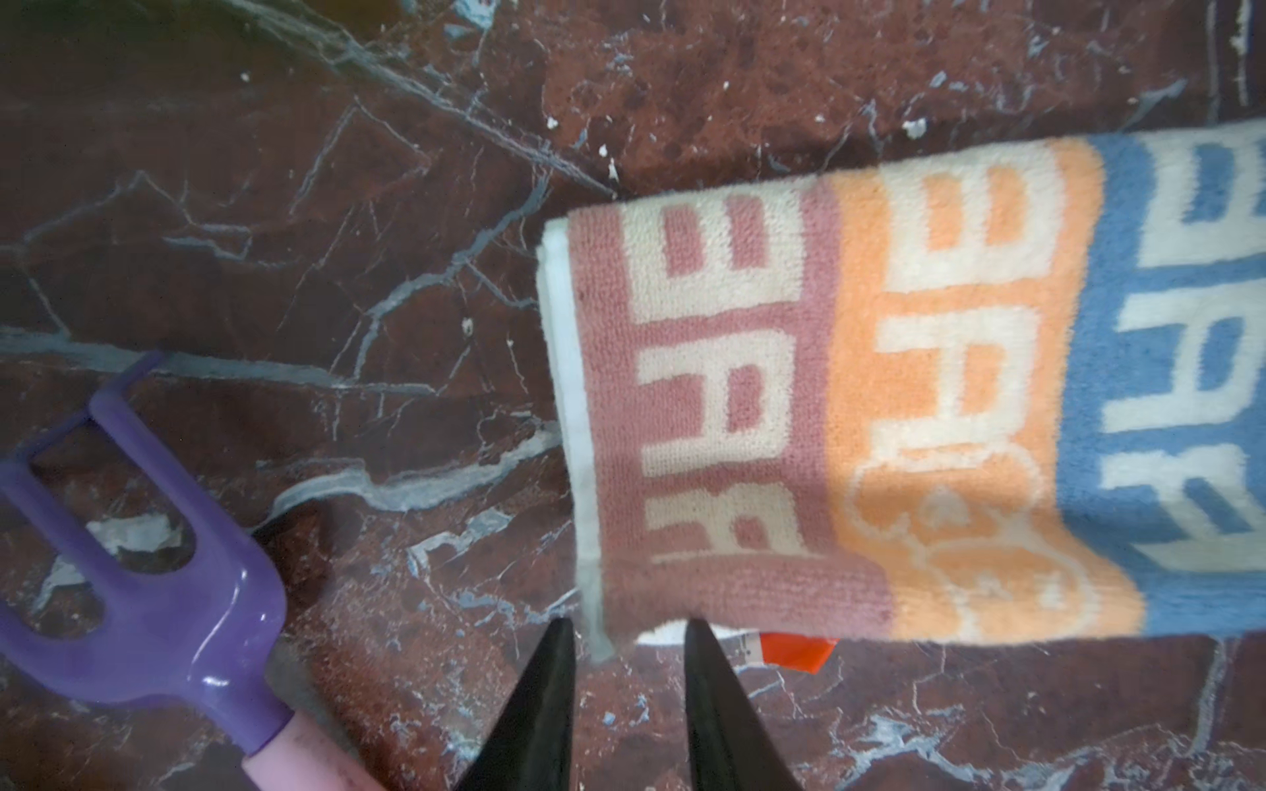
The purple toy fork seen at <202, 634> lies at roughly 12 cm from the camera.
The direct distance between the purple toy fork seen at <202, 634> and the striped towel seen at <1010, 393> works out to 23 cm.
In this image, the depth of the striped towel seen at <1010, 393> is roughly 12 cm.
